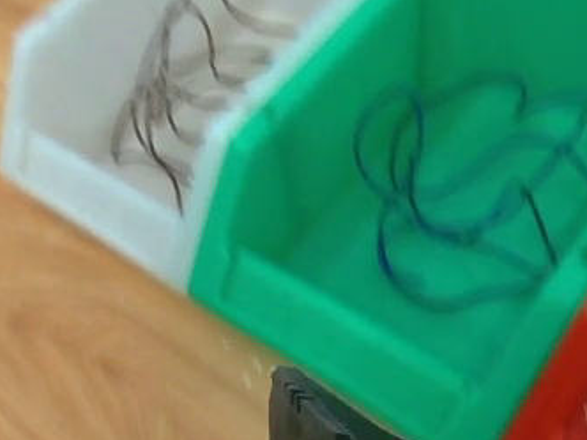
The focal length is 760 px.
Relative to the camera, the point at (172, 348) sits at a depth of 0.31 meters.
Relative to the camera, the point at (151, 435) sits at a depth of 0.29 meters.
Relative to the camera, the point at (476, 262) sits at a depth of 0.32 meters.
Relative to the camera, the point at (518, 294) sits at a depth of 0.31 meters.
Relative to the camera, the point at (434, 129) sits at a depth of 0.36 meters.
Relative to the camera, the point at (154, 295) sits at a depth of 0.33 meters.
